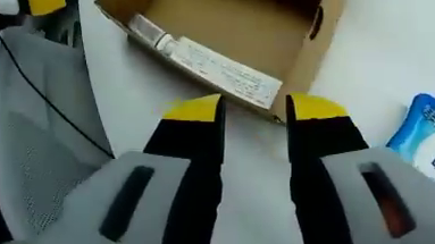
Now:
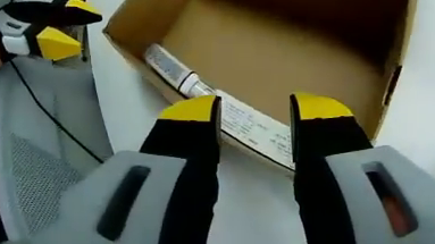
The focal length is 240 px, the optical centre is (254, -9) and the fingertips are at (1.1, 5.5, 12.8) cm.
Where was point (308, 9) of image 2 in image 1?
out of view
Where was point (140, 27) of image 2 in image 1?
[126, 0]
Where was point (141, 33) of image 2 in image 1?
[127, 5]
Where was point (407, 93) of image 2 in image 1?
[348, 45]
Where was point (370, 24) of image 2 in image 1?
out of view
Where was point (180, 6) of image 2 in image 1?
out of view
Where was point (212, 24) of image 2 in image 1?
out of view
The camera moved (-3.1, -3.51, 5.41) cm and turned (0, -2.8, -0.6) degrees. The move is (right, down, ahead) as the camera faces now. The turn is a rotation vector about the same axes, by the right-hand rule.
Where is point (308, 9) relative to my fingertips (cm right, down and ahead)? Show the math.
Same point in image 1: out of view, so can't triangulate
Depth by eye ≈ 25.0 cm
Right of the camera = (x - centre x) · depth / focal length = (308 - 254) · 25.0 / 240 = 5.6 cm
Down from the camera = (y - centre y) · depth / focal length = (9 - (-9)) · 25.0 / 240 = 1.9 cm
Offset = (right, down, depth) - fingertips = (5.6, 1.9, 25.0) - (1.1, 5.5, 12.8) = (4.5, -3.6, 12.2) cm
Would the fingertips close on that exact spot? no
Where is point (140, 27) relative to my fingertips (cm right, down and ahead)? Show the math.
Same point in image 1: (126, 0)
Lens distortion: too large to triangulate
Depth by eye ≈ 28.6 cm
Right of the camera ≈ -14.9 cm
Down from the camera ≈ 4.7 cm
Offset = (right, down, depth) - fingertips = (-14.9, 4.7, 28.6) - (1.1, 5.5, 12.8) = (-16.0, -0.8, 15.8) cm
Would the fingertips close on that exact spot? no
